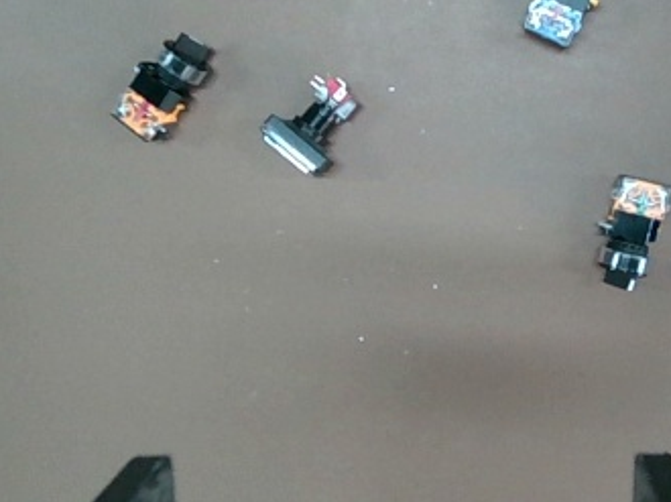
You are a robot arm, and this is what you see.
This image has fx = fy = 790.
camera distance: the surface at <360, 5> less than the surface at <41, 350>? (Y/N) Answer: Y
